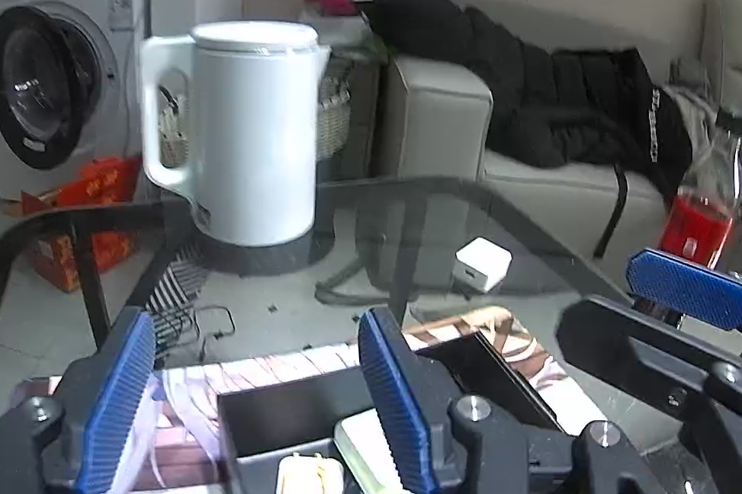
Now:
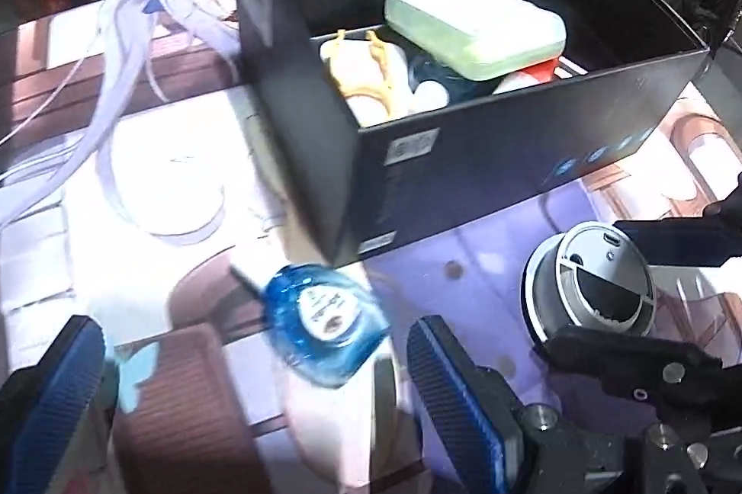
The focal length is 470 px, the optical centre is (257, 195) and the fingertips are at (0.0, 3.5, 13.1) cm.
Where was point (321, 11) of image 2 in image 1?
[284, 433]
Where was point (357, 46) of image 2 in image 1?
[307, 464]
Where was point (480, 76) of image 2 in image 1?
out of view
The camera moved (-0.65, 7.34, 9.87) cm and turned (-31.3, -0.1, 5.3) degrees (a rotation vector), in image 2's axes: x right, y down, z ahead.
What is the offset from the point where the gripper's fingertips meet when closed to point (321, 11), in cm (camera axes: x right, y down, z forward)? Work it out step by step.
In image 1: (284, 433)
Lens distortion: too large to triangulate
Depth: about 20.8 cm
Right of the camera: about 3.0 cm
Down from the camera: about -8.7 cm
Offset = (right, down, depth) - fingertips = (3.0, -8.7, 20.8) - (0.0, 3.5, 13.1) = (3.0, -12.2, 7.7) cm
Is that point where the fingertips would close? no
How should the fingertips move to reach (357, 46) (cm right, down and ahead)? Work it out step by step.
In image 1: (307, 464)
Lens distortion: too large to triangulate
Depth: about 20.6 cm
Right of the camera: about 4.6 cm
Down from the camera: about -6.9 cm
Offset = (right, down, depth) - fingertips = (4.6, -6.9, 20.6) - (0.0, 3.5, 13.1) = (4.6, -10.4, 7.5) cm
Is that point where the fingertips would close? no
